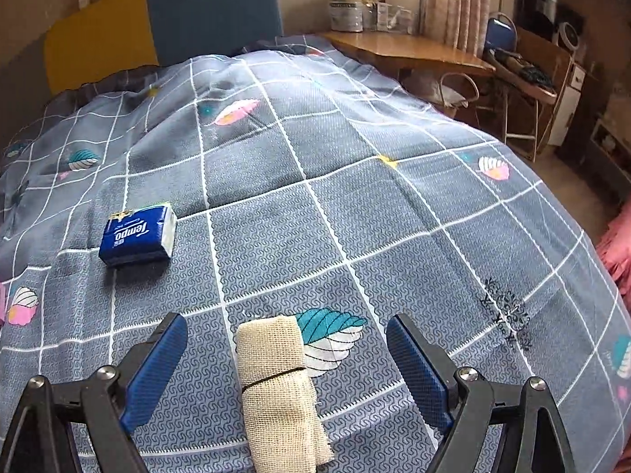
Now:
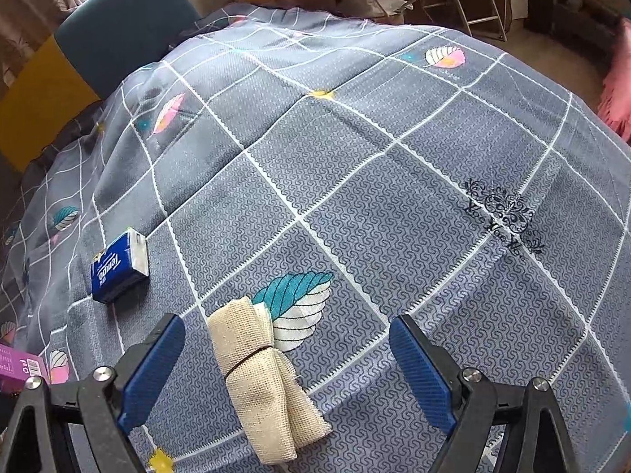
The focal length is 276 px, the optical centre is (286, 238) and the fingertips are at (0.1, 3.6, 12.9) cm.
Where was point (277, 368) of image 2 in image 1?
[308, 390]
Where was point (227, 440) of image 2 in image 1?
[216, 448]
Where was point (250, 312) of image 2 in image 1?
[295, 332]
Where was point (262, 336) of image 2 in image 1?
[301, 357]
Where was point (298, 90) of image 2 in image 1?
[370, 148]
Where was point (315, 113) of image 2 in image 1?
[381, 175]
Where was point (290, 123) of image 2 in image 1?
[356, 175]
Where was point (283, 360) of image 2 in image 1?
[312, 384]
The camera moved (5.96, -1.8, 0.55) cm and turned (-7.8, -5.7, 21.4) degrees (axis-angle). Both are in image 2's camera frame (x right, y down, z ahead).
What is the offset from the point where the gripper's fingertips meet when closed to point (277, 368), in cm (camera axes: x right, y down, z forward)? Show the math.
Same point in image 1: (308, 390)
Lens distortion: too large to triangulate
Depth ≈ 14.0 cm
Right of the camera ≈ -0.5 cm
Down from the camera ≈ 7.2 cm
From the fingertips = (right, down, depth) − fingertips = (-0.5, 7.2, 14.0) − (0.1, 3.6, 12.9) = (-0.6, 3.6, 1.1) cm
Between the fingers? no
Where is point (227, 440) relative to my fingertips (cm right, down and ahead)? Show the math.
Same point in image 1: (216, 448)
Lens distortion: too large to triangulate
Depth ≈ 15.2 cm
Right of the camera ≈ -4.1 cm
Down from the camera ≈ 14.1 cm
From the fingertips = (right, down, depth) − fingertips = (-4.1, 14.1, 15.2) − (0.1, 3.6, 12.9) = (-4.2, 10.5, 2.3) cm
Between the fingers? no
